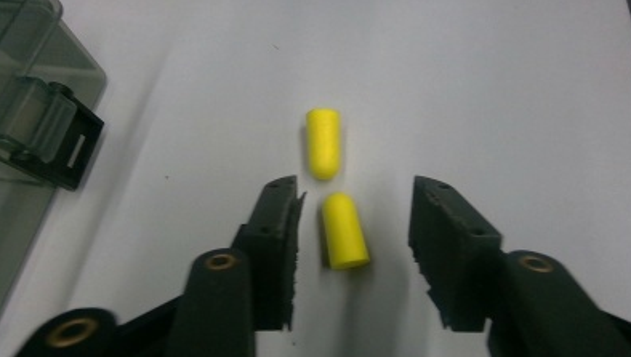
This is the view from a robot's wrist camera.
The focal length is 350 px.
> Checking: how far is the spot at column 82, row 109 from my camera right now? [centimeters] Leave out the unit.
11.9
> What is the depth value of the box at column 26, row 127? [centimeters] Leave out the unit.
10.1
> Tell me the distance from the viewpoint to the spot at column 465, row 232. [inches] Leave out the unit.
2.7
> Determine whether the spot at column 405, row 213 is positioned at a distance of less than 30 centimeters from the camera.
yes
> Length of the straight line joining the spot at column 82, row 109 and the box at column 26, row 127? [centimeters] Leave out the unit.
2.0
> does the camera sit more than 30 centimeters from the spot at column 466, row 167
no
